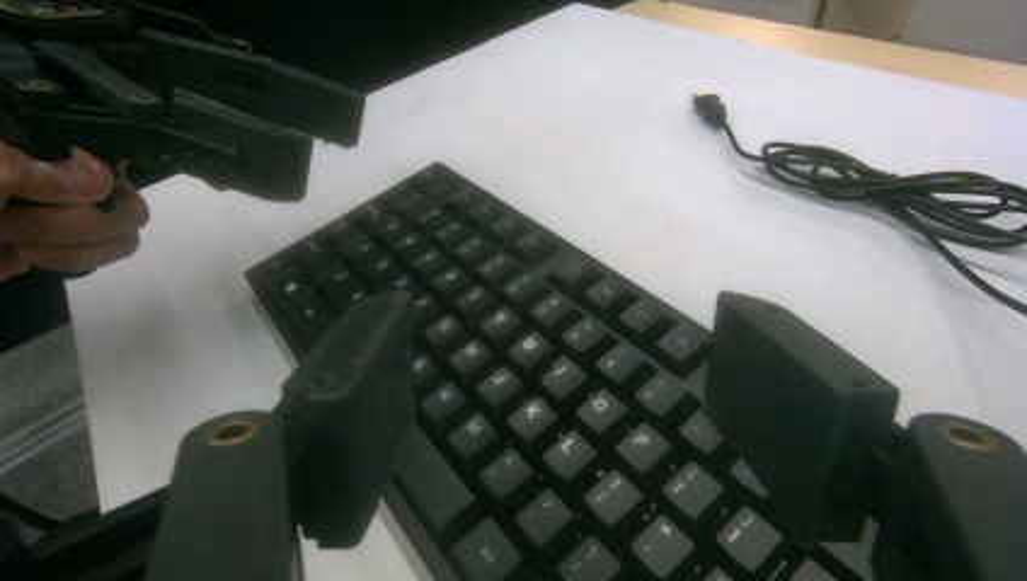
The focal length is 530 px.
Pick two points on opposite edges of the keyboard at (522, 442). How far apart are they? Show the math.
True size ≈ 12.7 cm
Endpoints: (400, 521), (702, 328)
Size in the image = sqrt((702 - 400)^2 + (521 - 328)^2) = 358 px
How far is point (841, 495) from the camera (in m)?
0.070
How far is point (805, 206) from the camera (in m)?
0.270
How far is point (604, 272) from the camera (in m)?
0.228
